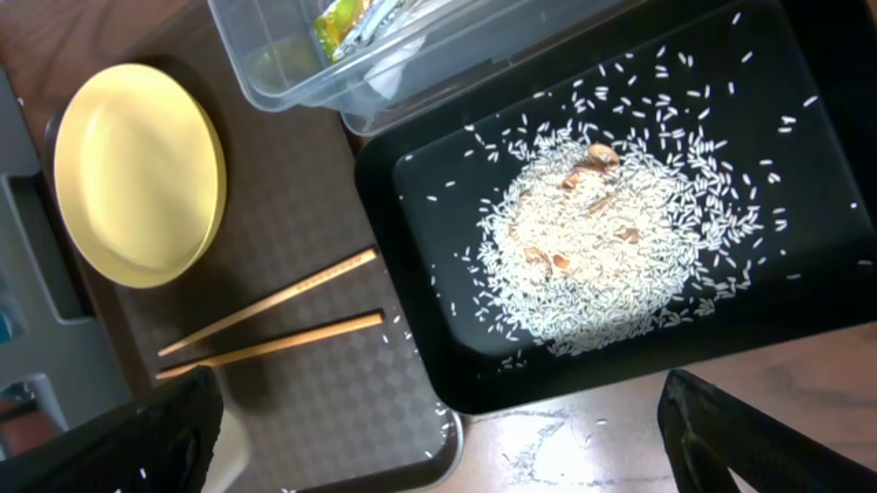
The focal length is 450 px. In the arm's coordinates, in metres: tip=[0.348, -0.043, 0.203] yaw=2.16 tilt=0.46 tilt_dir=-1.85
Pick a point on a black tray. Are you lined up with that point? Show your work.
Black tray: at (811, 62)
Going straight down, the gripper lands at: (531, 272)
Error right in the picture ≈ 0.145 m
Error up in the picture ≈ 0.122 m
Picture right, in the arm's axes = (cos(yaw), sin(yaw)) = (cos(2.16), sin(2.16)) = (-0.556, 0.831)
Picture up, in the arm's axes = (-sin(yaw), cos(yaw)) = (-0.831, -0.556)
Move = error right × picture right + error up × picture up = 0.145 × (-0.556, 0.831) + 0.122 × (-0.831, -0.556) = (-0.182, 0.053) m
Goal = tip + move = (0.348, -0.043) + (-0.182, 0.053) = (0.166, 0.010) m
Length of the move = √((-0.182)² + 0.053²) = 0.190 m
Lined up (within 0.02 m)? 0.190 ≥ 0.02, so no
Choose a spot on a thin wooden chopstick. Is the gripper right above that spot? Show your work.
Thin wooden chopstick: at (361, 259)
Going straight down, the gripper lands at: (531, 272)
Error right in the picture ≈ -0.125 m
Error up in the picture ≈ 0.003 m
Picture right, in the arm's axes = (cos(yaw), sin(yaw)) = (cos(2.16), sin(2.16)) = (-0.556, 0.831)
Picture up, in the arm's axes = (-sin(yaw), cos(yaw)) = (-0.831, -0.556)
Move = error right × picture right + error up × picture up = -0.125 × (-0.556, 0.831) + 0.003 × (-0.831, -0.556) = (0.067, -0.106) m
Goal = tip + move = (0.348, -0.043) + (0.067, -0.106) = (0.415, -0.149) m
Length of the move = √(0.067² + (-0.106)²) = 0.125 m
Lined up (within 0.02 m)? 0.125 ≥ 0.02, so no
